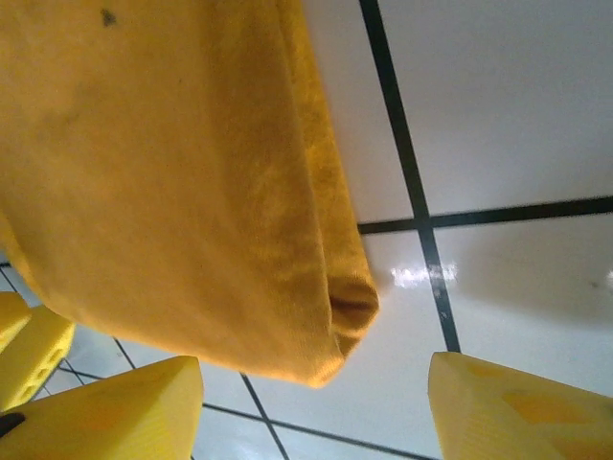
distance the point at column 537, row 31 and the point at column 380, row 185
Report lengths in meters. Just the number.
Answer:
0.045
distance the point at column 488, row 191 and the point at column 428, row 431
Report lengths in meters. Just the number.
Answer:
0.096
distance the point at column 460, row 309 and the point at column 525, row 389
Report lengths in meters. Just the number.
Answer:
0.035
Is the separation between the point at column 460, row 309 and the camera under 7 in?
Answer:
yes
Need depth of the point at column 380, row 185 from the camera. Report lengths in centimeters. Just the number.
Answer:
9.8
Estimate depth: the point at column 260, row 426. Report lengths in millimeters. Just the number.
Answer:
195
